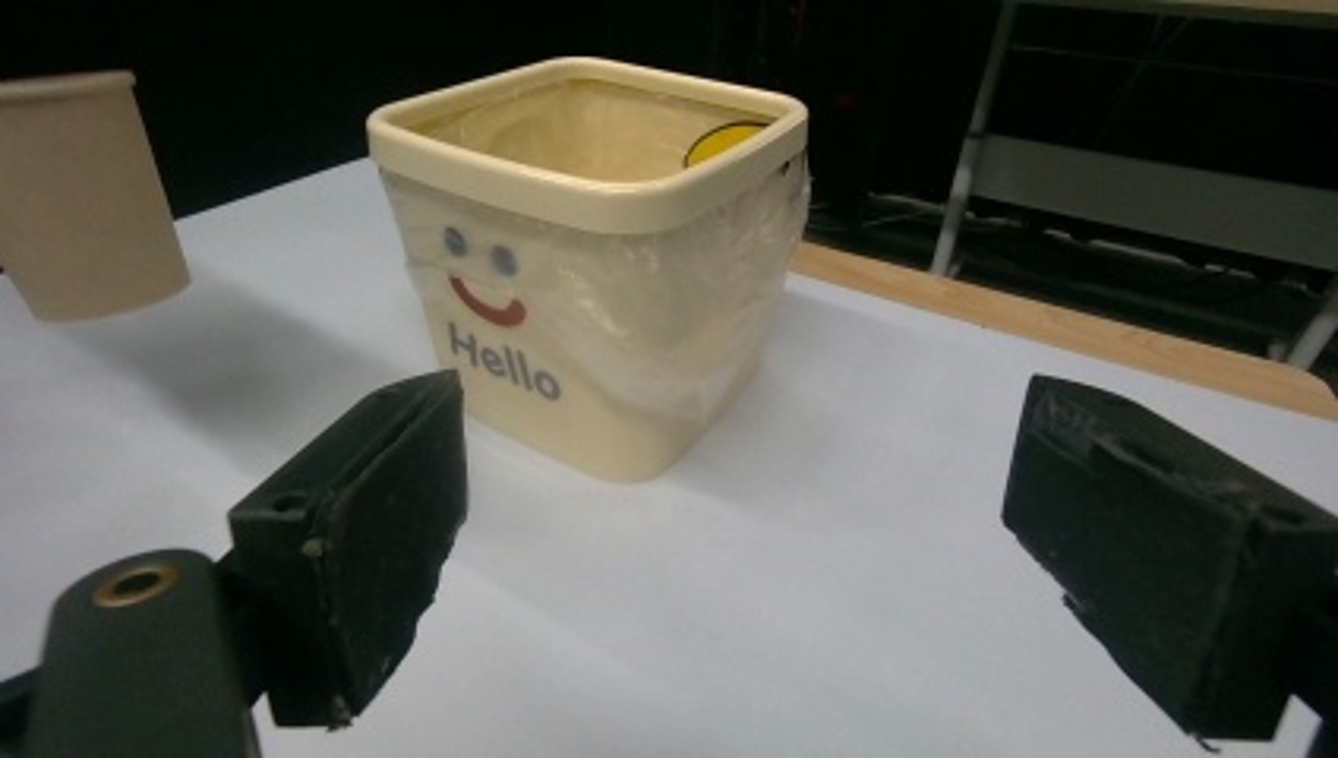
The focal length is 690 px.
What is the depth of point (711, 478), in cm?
33.2
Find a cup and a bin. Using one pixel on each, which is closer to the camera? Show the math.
Cup: at (80, 191), depth ≈ 24.6 cm
Bin: at (585, 333), depth ≈ 27.5 cm
Depths: 24.6 < 27.5
Closer: cup
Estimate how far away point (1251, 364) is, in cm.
45.1
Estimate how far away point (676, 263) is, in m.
0.257
